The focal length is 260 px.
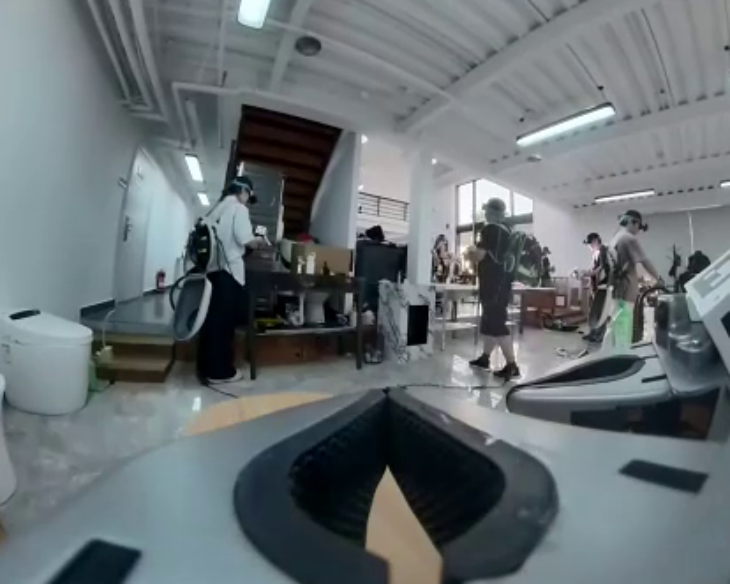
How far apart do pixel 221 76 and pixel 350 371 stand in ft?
10.079

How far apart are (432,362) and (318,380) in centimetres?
119.3

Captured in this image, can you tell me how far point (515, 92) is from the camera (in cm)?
203.8

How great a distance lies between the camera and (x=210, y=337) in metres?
1.759

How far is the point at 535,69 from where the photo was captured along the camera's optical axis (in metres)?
1.657

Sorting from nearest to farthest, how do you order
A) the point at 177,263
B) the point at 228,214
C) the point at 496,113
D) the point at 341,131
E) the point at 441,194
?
the point at 228,214 → the point at 496,113 → the point at 341,131 → the point at 441,194 → the point at 177,263

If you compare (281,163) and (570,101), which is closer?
(570,101)

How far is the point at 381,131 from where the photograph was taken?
276.9 centimetres

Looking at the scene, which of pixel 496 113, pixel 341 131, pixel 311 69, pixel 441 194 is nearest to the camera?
pixel 311 69

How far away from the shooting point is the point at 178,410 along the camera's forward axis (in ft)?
4.462

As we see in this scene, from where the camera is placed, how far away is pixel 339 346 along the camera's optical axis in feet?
9.053

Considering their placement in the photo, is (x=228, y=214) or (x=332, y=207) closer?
(x=228, y=214)

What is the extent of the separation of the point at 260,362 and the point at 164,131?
331.1 cm

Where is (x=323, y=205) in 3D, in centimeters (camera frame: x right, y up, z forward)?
(-61.4, 125.3, 371.6)

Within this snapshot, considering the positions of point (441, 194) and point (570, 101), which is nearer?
point (570, 101)

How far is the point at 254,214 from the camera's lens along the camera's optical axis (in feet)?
8.107

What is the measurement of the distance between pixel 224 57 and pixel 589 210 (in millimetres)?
6542

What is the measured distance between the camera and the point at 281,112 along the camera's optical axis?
2.438 m

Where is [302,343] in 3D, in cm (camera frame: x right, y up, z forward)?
(-60.5, -50.1, 255.7)

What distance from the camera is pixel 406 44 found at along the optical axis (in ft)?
5.432

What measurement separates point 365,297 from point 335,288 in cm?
96.2

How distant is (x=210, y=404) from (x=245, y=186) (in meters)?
1.555

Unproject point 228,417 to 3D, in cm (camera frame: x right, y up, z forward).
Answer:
(-36.6, -34.2, 65.5)
